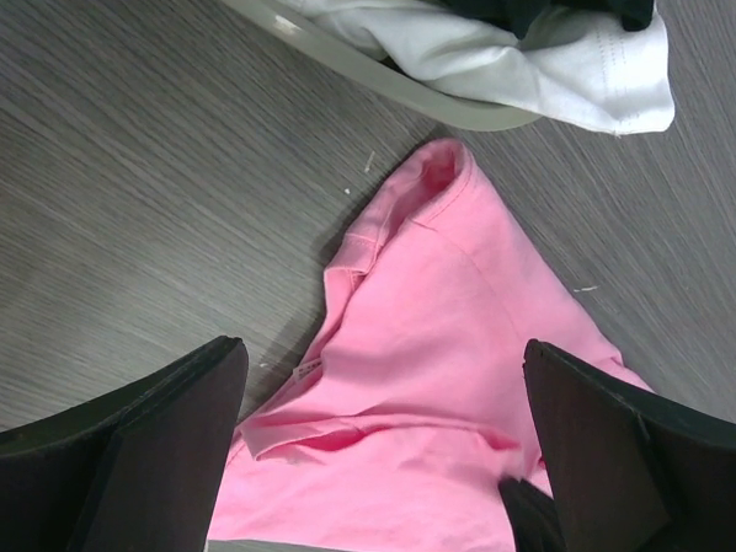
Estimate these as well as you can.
Relative to the gripper, how far over to the left or right is the pink cloth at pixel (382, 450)? Measure in cm. Lining my fingers up with the pink cloth takes a sideways move of 0.4 cm to the left.
How far ahead, along the approach direction, is the pink cloth from the gripper fingers? Measure in cm. In the gripper's forward direction, the gap from the tips to the pink cloth measures 3.1 cm.
